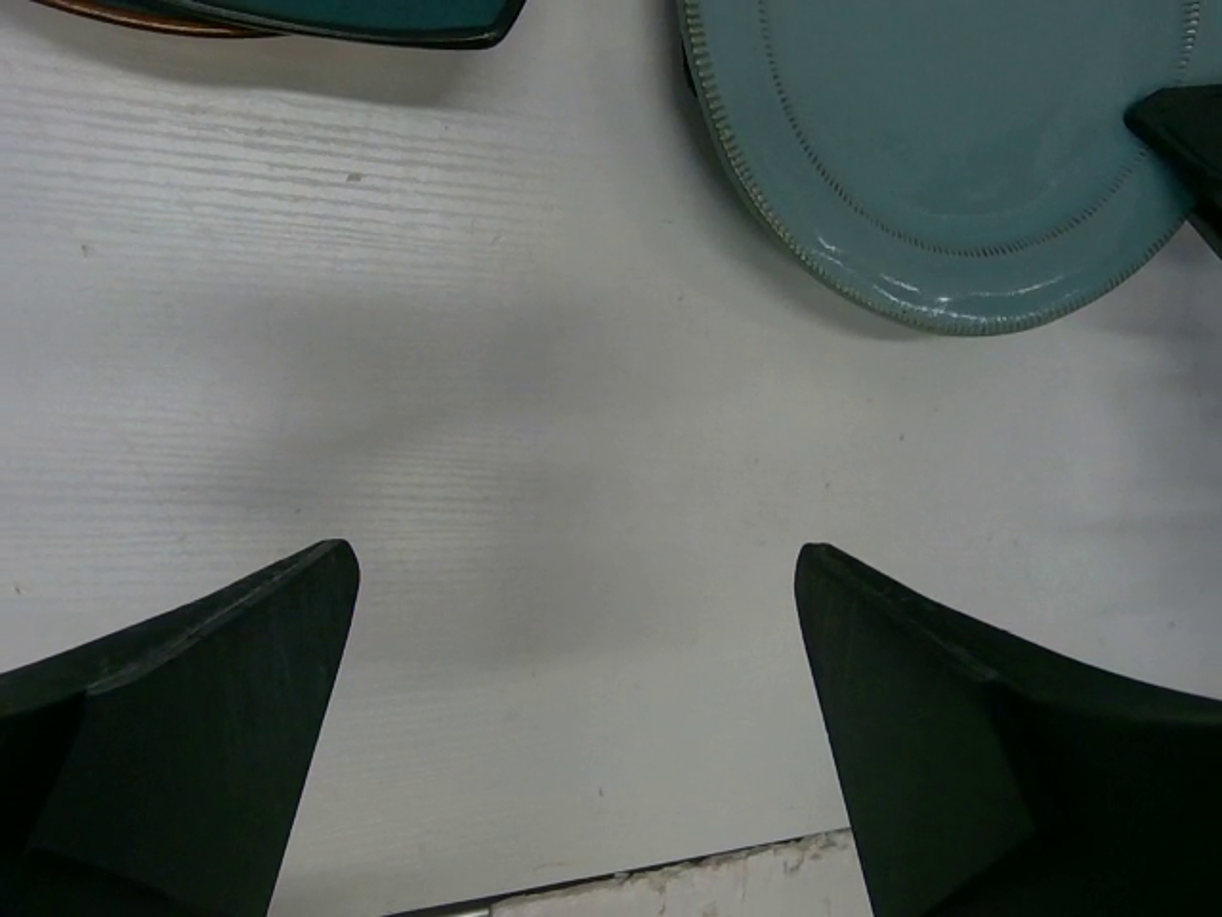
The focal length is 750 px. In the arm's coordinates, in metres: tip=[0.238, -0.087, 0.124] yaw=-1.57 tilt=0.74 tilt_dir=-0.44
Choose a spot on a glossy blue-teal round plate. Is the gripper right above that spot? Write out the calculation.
Glossy blue-teal round plate: pixel (940, 151)
Spot straight below the gripper: (466, 450)
Gap right in the picture ≈ 0.164 m
Gap up in the picture ≈ 0.101 m
Picture right, in the arm's axes = (cos(yaw), sin(yaw)) = (cos(-1.57), sin(-1.57)) = (0.001, -1.000)
Picture up, in the arm's axes = (-sin(yaw), cos(yaw)) = (1.000, 0.001)
Move = gap right × picture right + gap up × picture up = 0.164 × (0.001, -1.000) + 0.101 × (1.000, 0.001) = (0.101, -0.164) m
New position = tip + move = (0.238, -0.087) + (0.101, -0.164) = (0.339, -0.251) m
Length of the move = √(0.101² + (-0.164)²) = 0.193 m
Lined up (within 0.02 m)? 0.193 ≥ 0.02, so no
